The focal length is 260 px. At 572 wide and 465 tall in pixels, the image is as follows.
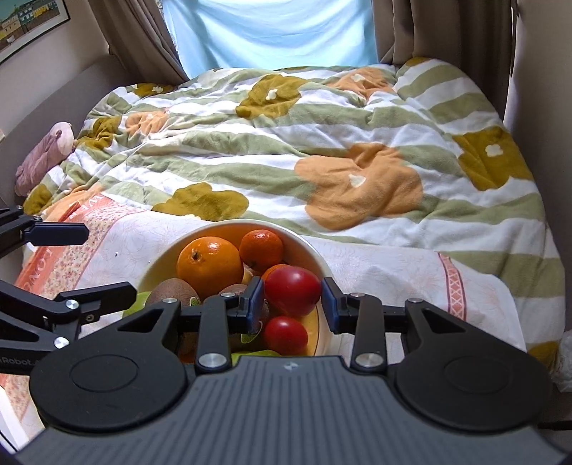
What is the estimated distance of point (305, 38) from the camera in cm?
109.8

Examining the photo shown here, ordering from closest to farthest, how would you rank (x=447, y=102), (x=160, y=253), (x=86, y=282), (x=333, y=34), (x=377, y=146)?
(x=160, y=253)
(x=86, y=282)
(x=377, y=146)
(x=447, y=102)
(x=333, y=34)

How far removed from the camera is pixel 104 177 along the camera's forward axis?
834 mm

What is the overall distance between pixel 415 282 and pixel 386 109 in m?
0.553

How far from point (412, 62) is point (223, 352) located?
3.442ft

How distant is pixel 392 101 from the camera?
0.706m

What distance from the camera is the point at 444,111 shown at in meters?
0.649

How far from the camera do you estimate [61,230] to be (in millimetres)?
146

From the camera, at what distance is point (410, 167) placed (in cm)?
51.1

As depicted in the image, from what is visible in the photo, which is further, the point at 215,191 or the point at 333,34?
the point at 333,34

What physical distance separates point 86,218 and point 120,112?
100.6 cm

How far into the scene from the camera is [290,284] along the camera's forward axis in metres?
0.137

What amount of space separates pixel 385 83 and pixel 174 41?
121.3cm

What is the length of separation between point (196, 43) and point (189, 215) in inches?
49.23

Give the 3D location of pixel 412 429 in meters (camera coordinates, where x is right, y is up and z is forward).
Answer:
(0.022, -0.038, 0.033)

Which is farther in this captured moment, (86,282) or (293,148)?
(293,148)

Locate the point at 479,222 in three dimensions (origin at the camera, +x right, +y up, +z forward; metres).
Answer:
(0.349, -0.004, 0.397)

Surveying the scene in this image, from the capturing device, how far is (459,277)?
20.8cm

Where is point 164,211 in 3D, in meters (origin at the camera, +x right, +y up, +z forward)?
(-0.311, 0.022, 0.616)

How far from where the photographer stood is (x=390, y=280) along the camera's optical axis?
218 mm

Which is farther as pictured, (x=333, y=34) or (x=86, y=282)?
(x=333, y=34)

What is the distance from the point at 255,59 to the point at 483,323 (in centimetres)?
147.7

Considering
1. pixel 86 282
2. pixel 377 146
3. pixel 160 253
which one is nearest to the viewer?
pixel 160 253
